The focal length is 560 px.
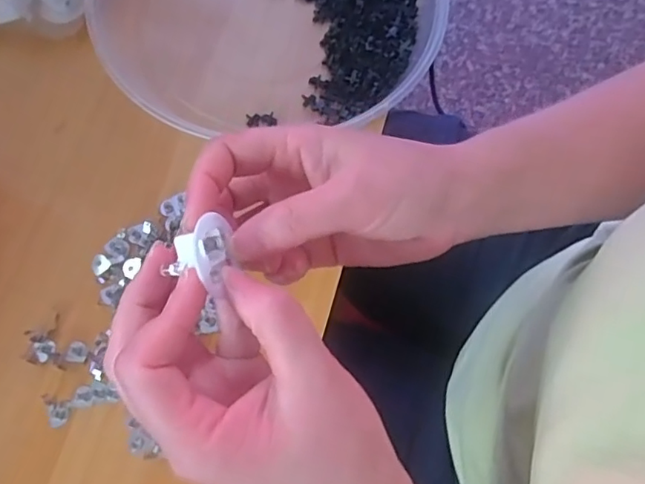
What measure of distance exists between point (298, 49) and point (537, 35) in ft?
2.799

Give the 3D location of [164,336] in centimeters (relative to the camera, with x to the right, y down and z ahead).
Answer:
(-5.5, 3.2, 19.2)

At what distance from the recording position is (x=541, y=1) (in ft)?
3.658

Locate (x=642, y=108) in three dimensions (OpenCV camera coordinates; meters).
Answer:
(0.157, -0.067, 0.289)

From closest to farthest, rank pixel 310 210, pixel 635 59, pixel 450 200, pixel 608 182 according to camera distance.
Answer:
pixel 310 210 → pixel 450 200 → pixel 608 182 → pixel 635 59

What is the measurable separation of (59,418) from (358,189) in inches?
9.07

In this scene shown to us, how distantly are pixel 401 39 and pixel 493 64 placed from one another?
73.5 cm

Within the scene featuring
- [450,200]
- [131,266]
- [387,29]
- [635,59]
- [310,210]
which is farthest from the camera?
[635,59]

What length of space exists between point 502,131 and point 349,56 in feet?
0.466

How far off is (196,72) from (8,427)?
254 mm

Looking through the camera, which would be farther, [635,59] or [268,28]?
[635,59]

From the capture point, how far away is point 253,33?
0.390 m

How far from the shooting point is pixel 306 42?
39.3 centimetres

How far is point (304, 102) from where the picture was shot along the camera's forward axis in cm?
37.7

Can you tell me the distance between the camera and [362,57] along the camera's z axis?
37.9cm

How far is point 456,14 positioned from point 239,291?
39.37 inches

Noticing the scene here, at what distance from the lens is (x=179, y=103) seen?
374mm

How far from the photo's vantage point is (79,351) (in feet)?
1.091

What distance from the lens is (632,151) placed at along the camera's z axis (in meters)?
0.282

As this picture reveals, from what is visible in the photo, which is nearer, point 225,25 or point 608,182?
point 608,182

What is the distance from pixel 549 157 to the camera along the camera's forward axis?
28.0cm

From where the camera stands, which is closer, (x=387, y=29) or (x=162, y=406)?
(x=162, y=406)

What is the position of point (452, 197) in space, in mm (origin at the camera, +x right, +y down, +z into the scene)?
(55, -20, 247)
